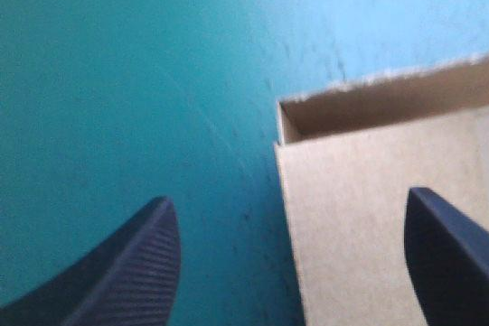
Where does the box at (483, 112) sit, left or right, with respect to the gripper?
Answer: Right
What's the approach distance from the fingertips to the box? (in centimetres)
Answer: 15.3 centimeters
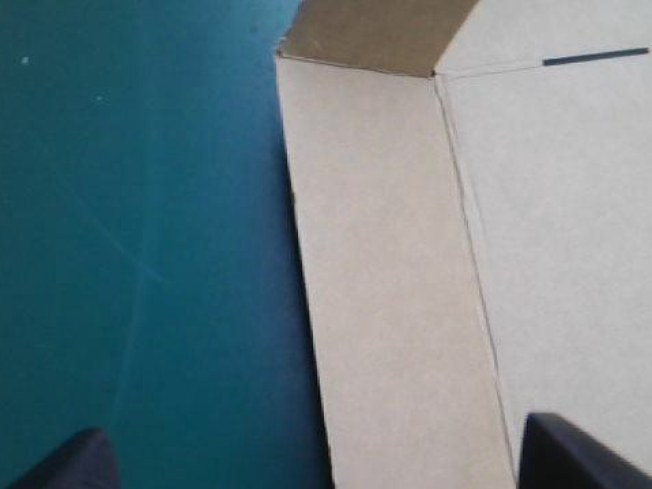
Where does the box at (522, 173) sit, left or right, with respect to the gripper?
Answer: Right
What's the approach distance from the fingertips to the box? (in centimetres)
Answer: 26.3 centimeters
